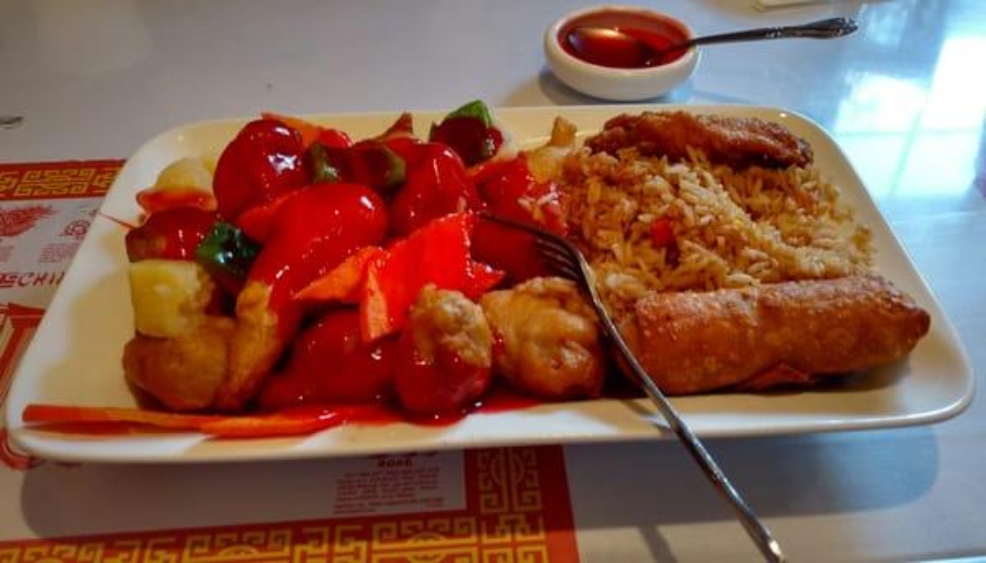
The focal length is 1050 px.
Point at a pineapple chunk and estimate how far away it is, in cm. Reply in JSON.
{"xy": [168, 296], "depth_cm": 38.9}
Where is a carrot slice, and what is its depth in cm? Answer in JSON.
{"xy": [186, 421], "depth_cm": 36.4}
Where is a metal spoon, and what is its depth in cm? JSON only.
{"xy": [649, 54], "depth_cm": 58.5}
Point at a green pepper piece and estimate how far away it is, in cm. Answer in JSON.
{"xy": [227, 255], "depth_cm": 40.1}
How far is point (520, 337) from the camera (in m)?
0.382
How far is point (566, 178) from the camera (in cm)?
47.0
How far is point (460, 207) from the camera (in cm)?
43.0
